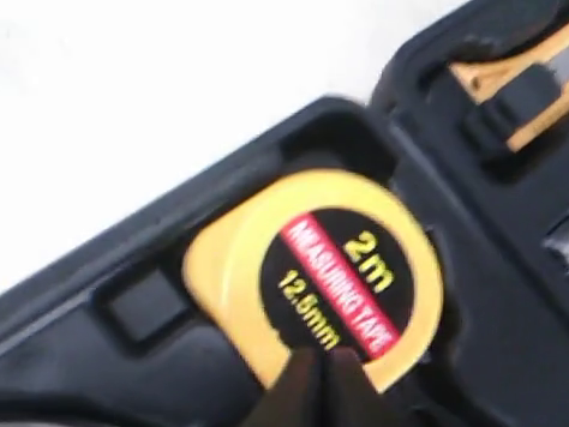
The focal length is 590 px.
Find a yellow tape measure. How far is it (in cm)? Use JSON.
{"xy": [313, 275], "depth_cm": 14.0}
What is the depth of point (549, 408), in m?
0.156
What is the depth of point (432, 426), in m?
0.161
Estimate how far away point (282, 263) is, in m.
0.138
